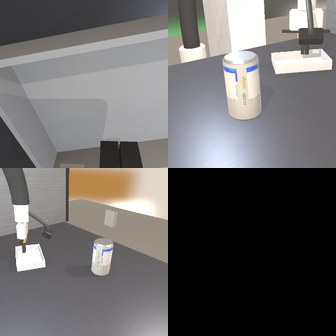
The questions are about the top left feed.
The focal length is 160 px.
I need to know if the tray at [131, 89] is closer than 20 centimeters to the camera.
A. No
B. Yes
B.

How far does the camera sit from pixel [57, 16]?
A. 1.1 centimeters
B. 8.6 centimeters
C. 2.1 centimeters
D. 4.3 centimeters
B.

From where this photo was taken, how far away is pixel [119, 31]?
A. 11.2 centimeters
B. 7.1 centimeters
B.

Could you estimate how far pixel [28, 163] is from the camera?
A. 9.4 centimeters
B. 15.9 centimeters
B.

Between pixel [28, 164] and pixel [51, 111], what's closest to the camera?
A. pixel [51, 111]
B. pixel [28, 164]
A.

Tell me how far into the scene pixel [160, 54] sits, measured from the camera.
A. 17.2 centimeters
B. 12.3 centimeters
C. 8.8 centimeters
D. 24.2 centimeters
C.

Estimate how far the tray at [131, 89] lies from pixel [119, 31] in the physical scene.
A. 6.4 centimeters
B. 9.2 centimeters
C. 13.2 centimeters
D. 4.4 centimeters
D.

